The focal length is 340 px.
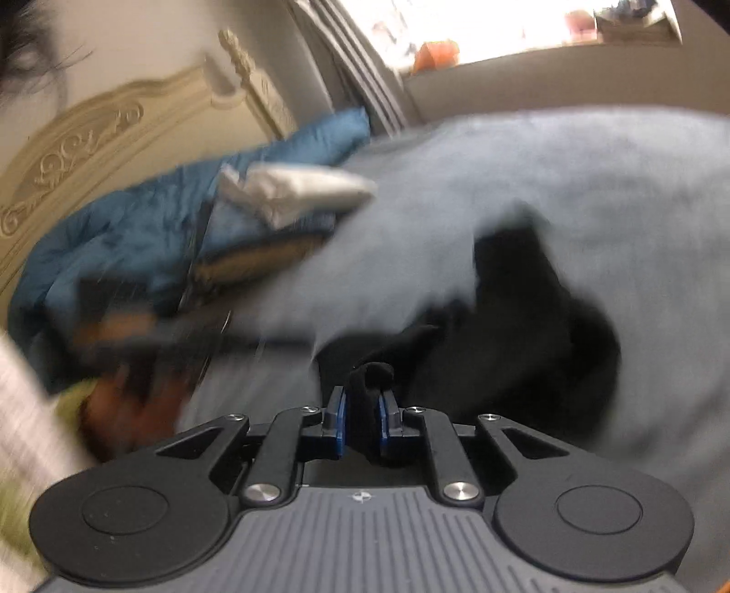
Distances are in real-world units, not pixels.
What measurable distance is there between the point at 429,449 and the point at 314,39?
1757mm

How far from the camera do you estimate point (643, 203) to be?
297 mm

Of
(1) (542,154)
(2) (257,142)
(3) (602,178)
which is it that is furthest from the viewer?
(2) (257,142)

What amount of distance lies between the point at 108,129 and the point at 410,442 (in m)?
1.376

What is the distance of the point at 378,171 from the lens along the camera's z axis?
775mm

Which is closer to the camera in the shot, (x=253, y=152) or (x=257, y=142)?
(x=253, y=152)

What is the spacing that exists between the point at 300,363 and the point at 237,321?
223 mm

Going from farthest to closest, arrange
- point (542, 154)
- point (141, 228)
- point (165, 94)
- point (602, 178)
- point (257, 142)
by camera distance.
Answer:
point (257, 142) → point (165, 94) → point (141, 228) → point (542, 154) → point (602, 178)

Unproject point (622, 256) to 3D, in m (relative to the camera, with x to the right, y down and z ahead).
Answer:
(0.254, -0.058, 0.260)

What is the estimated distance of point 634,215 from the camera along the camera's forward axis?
0.292 meters

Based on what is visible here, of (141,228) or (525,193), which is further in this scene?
(141,228)

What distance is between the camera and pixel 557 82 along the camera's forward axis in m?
0.950

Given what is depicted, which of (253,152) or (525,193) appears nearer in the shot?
(525,193)

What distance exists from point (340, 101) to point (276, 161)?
75.3 cm

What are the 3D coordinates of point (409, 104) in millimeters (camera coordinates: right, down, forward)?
(221, -1019, 1411)

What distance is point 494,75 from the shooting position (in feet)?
3.619

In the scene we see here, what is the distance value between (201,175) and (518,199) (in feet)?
2.984

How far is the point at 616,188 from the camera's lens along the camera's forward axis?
339mm

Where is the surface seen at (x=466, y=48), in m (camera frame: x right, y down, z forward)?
(0.505, -1.310, 1.235)

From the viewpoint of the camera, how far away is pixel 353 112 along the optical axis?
1.061 m

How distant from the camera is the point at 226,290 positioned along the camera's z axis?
66.2cm

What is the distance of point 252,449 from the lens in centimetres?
8.1

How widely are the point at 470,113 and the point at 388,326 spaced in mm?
1404
